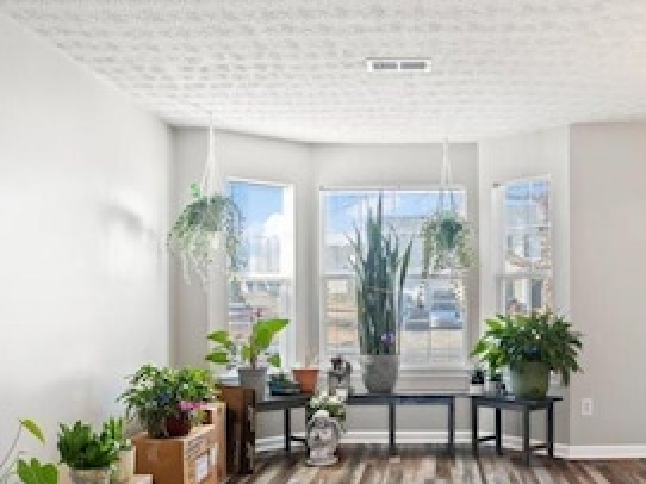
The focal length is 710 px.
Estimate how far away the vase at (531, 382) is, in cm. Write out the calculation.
Edges: (504, 376), (552, 376)
Physical span: about 35.3 cm
Span in the image = 552 - 504 = 48 px
Depth = focal length * physical span / span in the image = 710 * 35.3 / 48 = 522.1 cm
